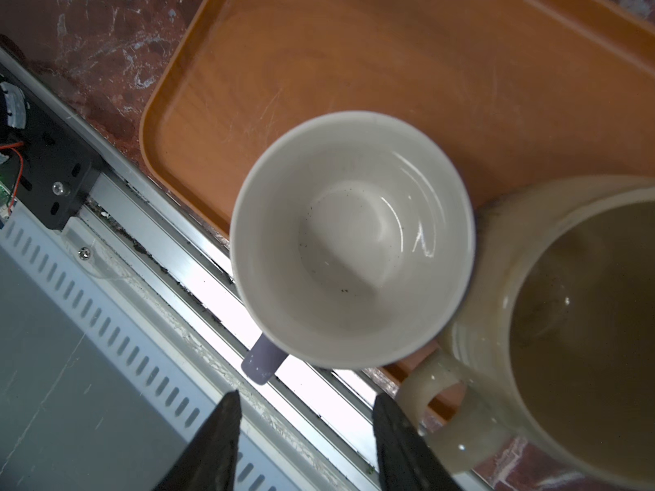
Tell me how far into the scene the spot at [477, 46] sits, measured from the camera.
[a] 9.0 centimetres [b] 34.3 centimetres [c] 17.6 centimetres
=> c
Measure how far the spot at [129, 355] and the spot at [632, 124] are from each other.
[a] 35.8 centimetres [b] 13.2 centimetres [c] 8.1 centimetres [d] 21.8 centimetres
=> a
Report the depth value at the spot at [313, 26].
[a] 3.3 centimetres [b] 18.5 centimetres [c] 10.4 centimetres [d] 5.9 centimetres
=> b
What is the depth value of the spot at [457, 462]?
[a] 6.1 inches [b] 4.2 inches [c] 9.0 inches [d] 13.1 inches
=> b
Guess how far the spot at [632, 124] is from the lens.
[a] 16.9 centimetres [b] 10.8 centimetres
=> a
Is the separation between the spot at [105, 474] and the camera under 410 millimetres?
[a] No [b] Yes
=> b
